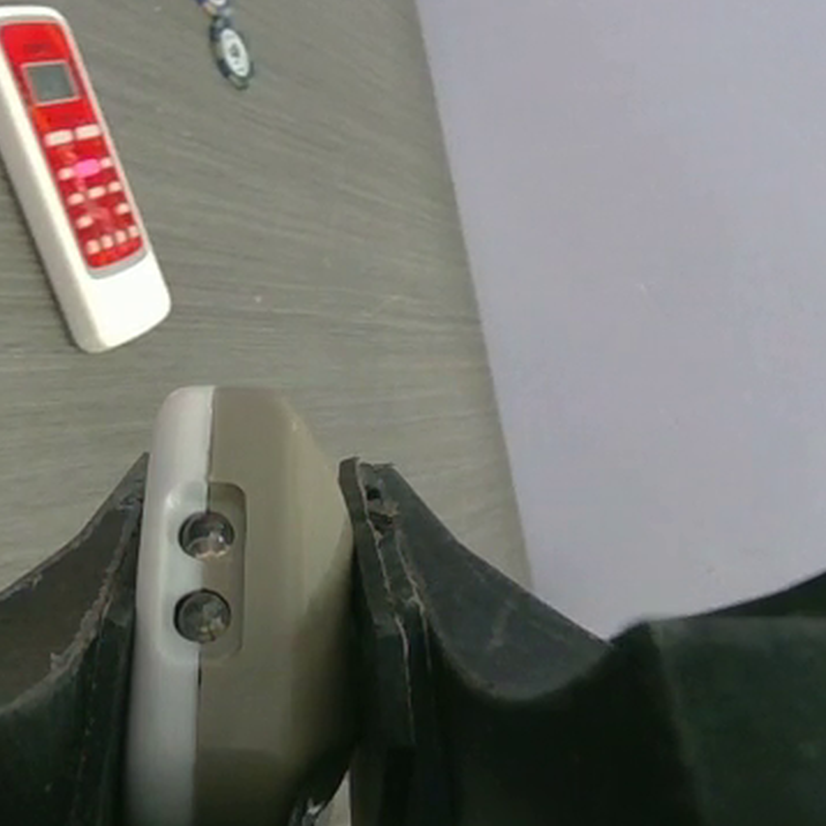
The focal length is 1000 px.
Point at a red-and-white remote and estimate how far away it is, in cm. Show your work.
Position in the image: (14, 40)
Edge pixels: (1, 8), (131, 337)
Size in pixels = sqrt((131 - 1)**2 + (337 - 8)**2) = 354 px
True size ~ 13.1 cm
Distance = focal length * true size / size in pixels = 1000 * 13.1 / 354 = 37.0 cm
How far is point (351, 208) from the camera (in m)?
0.657
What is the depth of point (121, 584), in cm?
9.6
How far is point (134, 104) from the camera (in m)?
0.458
